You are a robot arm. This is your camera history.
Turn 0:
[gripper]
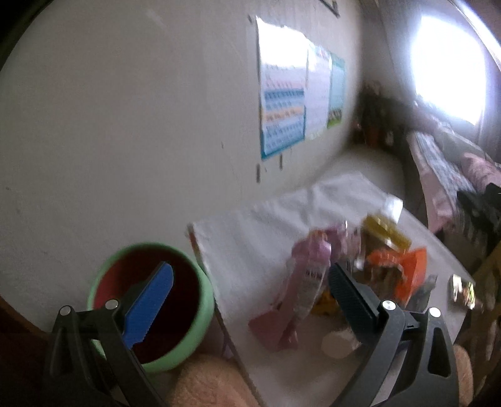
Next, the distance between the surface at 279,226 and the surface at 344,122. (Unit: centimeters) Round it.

164 cm

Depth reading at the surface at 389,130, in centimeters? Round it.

181 cm

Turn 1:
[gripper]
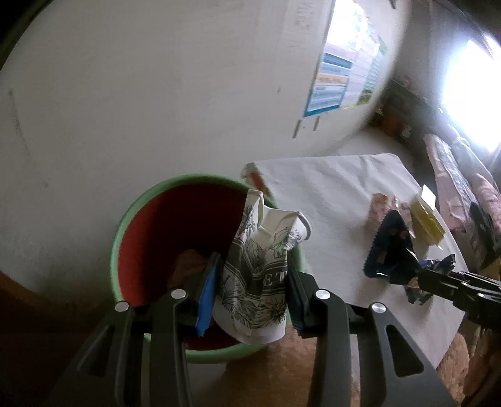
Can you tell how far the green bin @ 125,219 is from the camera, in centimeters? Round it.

22 cm

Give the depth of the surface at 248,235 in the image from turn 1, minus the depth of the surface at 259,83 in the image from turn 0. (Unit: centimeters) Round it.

-46 cm

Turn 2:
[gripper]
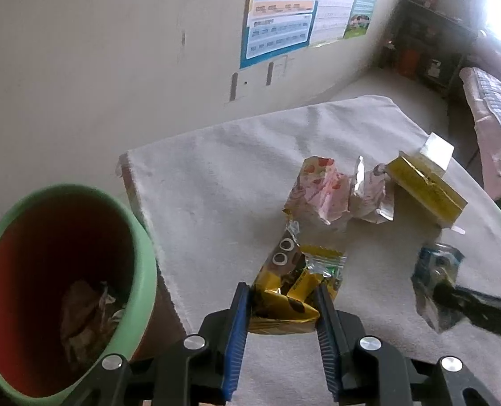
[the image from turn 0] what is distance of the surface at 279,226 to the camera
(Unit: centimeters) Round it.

40 cm

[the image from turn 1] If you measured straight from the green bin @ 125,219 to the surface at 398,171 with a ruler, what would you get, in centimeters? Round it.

68 cm

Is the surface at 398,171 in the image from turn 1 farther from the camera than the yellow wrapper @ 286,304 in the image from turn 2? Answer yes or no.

yes

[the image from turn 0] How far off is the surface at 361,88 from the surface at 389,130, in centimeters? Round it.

64 cm

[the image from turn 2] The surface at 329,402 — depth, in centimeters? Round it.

18 cm

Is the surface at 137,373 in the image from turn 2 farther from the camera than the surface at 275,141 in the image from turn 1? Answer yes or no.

no

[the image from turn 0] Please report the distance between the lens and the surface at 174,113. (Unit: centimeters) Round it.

40 cm

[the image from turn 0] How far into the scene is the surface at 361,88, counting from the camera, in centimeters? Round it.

173 cm

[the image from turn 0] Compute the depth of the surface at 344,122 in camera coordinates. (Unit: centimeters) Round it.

152 cm

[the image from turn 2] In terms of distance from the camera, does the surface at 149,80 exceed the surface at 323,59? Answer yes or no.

no

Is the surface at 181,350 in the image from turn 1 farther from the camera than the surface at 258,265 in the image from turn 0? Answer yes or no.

no

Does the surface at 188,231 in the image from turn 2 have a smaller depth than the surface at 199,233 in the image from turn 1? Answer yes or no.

yes

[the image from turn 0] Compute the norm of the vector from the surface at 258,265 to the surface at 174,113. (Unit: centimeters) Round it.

39 cm

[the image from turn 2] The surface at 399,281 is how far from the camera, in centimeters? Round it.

25 cm

